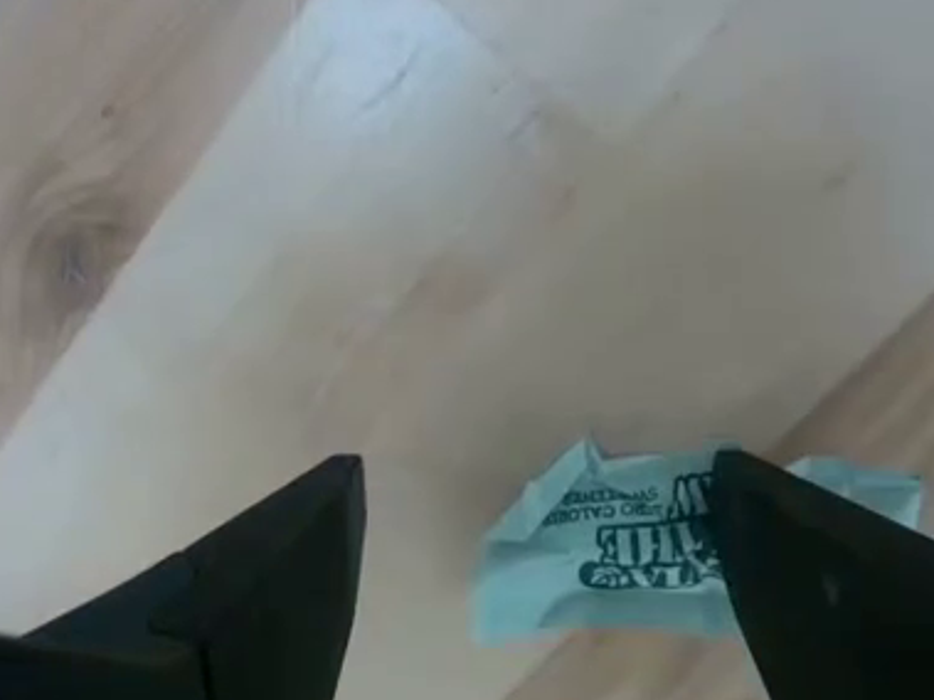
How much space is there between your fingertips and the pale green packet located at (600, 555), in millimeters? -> Around 16 mm, I'd say.
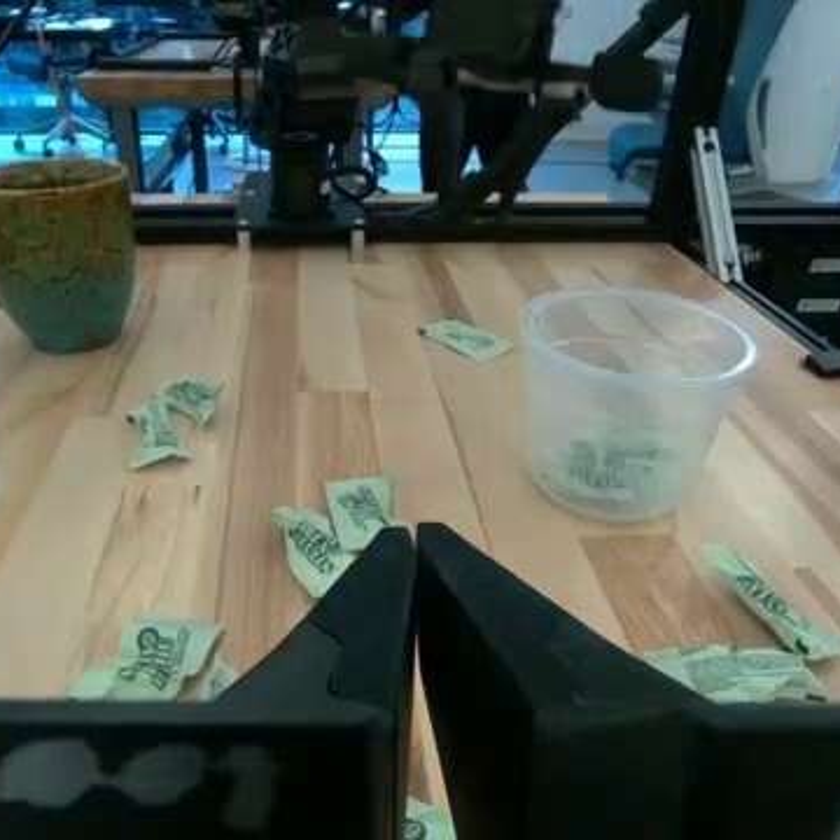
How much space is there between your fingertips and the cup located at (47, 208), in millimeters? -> Around 443 mm, I'd say.
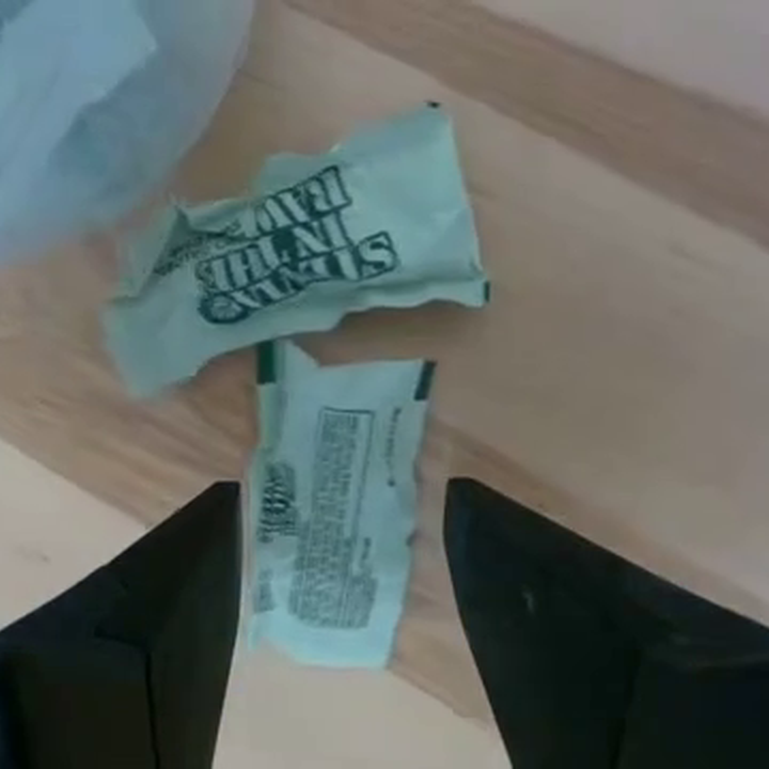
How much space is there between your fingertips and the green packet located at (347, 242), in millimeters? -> Around 42 mm, I'd say.
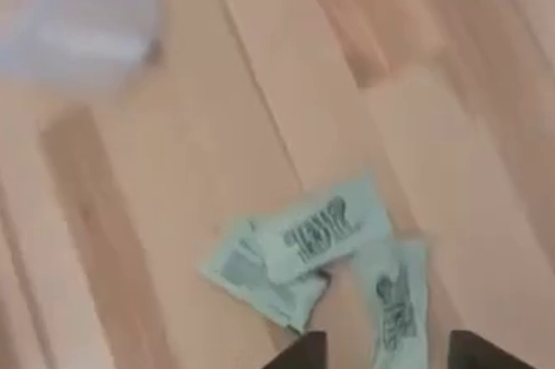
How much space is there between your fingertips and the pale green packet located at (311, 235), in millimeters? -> Around 161 mm, I'd say.
